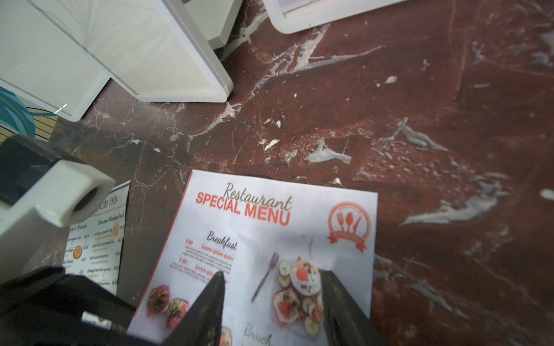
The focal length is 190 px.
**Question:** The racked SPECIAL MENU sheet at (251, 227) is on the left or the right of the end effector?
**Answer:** Left.

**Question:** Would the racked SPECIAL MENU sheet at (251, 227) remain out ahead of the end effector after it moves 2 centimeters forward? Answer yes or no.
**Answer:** Yes.

